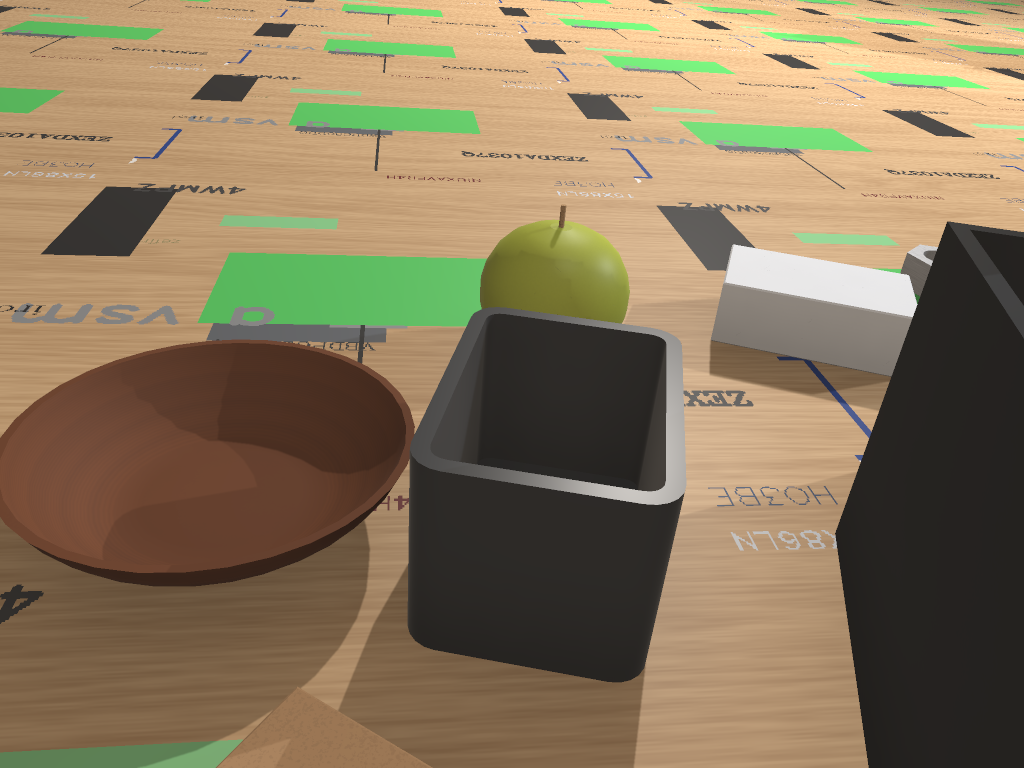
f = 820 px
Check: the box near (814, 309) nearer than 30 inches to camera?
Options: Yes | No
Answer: Yes
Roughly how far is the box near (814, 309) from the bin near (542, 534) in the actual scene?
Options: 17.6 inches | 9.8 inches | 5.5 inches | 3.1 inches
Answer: 9.8 inches
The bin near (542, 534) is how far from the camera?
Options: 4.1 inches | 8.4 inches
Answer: 8.4 inches
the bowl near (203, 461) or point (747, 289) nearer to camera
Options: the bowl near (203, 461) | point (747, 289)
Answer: the bowl near (203, 461)
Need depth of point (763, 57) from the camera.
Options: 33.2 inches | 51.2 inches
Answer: 51.2 inches
